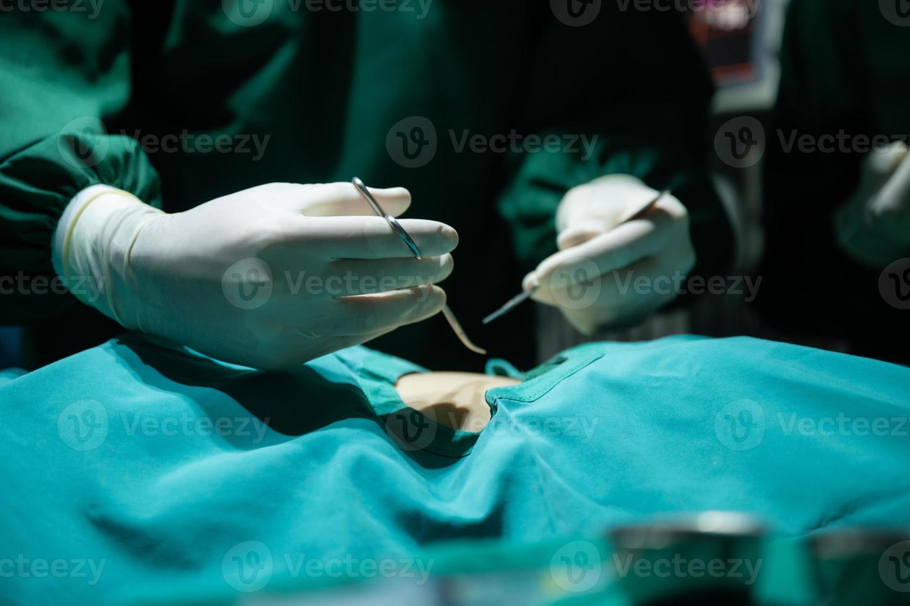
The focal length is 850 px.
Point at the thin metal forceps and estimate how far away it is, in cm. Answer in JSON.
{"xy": [419, 257], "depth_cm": 46.4}
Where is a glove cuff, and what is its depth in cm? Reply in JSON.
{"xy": [101, 247], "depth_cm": 48.0}
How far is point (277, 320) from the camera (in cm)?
44.0
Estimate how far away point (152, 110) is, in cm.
65.2
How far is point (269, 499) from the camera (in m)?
0.363
